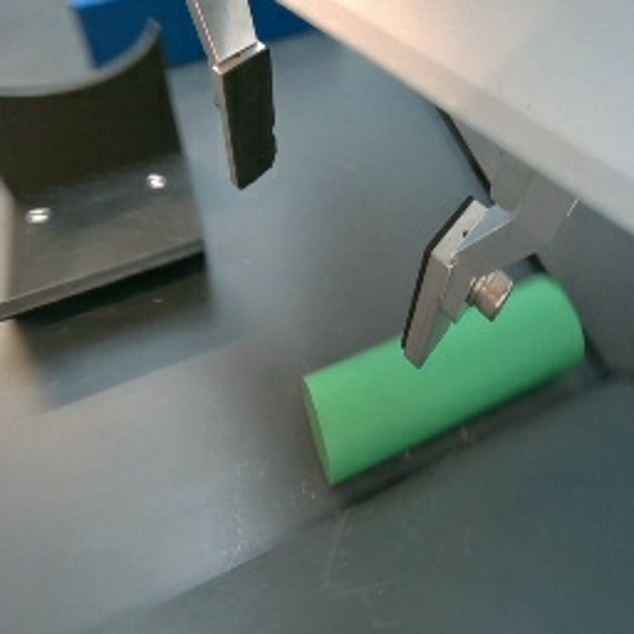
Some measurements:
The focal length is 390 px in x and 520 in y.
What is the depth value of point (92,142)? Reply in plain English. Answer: Approximately 25.7 cm.
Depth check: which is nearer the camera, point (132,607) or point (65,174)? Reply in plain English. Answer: I'd say point (132,607).
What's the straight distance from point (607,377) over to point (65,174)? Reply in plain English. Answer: They're about 35.8 cm apart.
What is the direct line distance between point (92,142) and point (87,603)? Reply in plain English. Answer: About 20.8 cm.
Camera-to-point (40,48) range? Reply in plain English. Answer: I'd estimate 34.5 cm.
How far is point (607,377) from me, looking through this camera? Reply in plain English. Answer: Depth: 22.2 cm.
